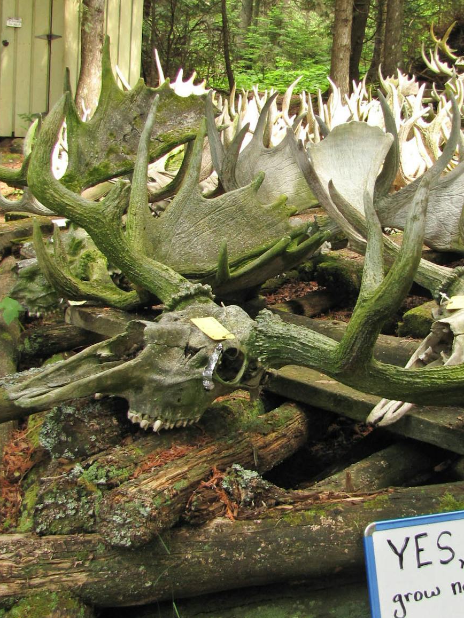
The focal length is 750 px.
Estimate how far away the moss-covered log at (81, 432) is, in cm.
272.5
